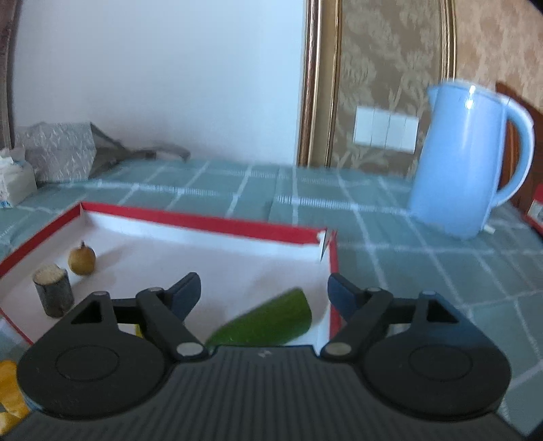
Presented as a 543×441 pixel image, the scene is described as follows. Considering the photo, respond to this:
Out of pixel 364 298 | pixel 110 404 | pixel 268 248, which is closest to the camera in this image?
pixel 110 404

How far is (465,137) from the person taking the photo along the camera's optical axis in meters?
0.267

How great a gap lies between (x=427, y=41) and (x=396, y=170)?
0.365m

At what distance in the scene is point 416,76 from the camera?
47.1 cm

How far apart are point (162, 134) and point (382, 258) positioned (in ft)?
2.188

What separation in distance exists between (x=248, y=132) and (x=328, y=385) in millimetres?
677

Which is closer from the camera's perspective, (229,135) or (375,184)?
(375,184)

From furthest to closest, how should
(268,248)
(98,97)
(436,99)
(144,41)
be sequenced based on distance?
(98,97) > (144,41) > (436,99) > (268,248)

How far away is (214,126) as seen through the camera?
661 millimetres

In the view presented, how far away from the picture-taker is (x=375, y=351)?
0.053 m

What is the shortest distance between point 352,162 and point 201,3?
603mm

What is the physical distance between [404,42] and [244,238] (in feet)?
1.969

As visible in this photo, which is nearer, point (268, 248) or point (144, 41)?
point (268, 248)

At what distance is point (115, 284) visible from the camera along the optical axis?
0.653 feet

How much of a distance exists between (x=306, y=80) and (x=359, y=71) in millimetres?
131

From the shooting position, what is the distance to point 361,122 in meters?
0.541

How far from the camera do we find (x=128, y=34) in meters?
0.531

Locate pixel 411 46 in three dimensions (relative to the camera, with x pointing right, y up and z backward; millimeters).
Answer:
(359, 415, -438)

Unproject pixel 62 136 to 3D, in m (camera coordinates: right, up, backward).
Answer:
(-0.420, 0.166, -0.383)

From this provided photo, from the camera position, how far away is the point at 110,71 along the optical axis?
0.584 metres

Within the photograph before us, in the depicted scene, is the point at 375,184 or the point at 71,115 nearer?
the point at 375,184

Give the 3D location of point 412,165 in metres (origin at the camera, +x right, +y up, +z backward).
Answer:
(0.386, 0.133, -0.575)

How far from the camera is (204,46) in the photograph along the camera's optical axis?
1.828ft
